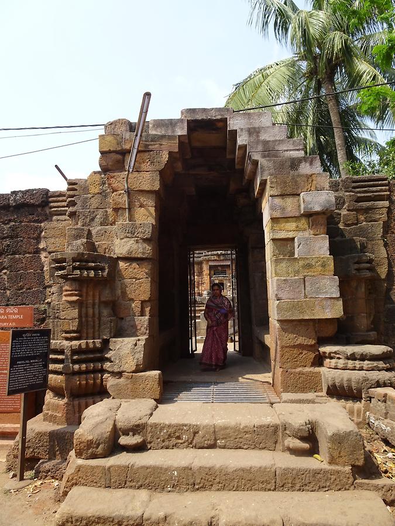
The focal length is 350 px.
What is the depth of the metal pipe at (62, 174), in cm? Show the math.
Edge pixels: (55, 164), (67, 181)
True span ≈ 37.1 cm
Span in pixels = √((67 − 55)² + (181 − 164)²) = 21 px
Depth = focal length × true span ÷ span in pixels = 350 × 37.1 ÷ 21 = 618.3 cm
